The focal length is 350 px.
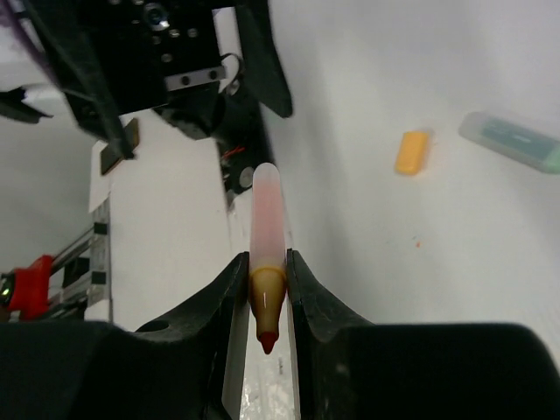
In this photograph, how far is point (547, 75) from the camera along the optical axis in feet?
0.923

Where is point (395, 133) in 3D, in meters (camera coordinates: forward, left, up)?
(0.362, -0.120, 0.083)

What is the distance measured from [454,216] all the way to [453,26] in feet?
0.638

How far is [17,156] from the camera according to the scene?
949 mm

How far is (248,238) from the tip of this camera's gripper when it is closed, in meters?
0.327

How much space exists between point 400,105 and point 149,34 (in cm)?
25.8

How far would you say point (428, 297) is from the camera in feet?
1.010

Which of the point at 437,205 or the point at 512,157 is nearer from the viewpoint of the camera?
the point at 512,157

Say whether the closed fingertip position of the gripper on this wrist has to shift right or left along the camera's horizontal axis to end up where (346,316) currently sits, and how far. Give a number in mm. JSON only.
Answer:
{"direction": "right", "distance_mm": 20}

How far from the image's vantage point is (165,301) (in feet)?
1.896

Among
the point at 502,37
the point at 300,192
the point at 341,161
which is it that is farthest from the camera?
the point at 300,192

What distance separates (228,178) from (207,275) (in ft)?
0.487

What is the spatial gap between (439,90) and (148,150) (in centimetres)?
59.7

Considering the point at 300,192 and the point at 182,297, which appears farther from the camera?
the point at 182,297

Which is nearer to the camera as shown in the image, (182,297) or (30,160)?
(182,297)

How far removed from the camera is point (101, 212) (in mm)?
824

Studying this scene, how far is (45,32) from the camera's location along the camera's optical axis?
0.563 feet

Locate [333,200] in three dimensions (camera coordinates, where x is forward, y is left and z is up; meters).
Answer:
(0.396, -0.060, 0.013)

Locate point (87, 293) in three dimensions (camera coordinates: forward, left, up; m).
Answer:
(0.712, 0.404, -0.168)

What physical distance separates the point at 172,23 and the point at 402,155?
23.4 centimetres

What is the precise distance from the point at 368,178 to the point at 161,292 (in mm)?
410

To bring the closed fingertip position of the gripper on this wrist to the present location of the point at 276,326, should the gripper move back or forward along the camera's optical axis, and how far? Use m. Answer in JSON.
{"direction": "back", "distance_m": 0.031}

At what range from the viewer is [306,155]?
1.436 feet

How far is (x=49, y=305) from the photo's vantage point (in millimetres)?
821

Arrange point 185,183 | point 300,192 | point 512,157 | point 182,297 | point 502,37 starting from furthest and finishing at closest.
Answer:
point 185,183 > point 182,297 > point 300,192 > point 502,37 > point 512,157

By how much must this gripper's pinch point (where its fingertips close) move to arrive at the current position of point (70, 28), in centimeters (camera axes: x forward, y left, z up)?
(2.3, 10.1, 11.2)

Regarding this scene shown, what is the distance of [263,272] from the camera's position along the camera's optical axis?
0.126 meters
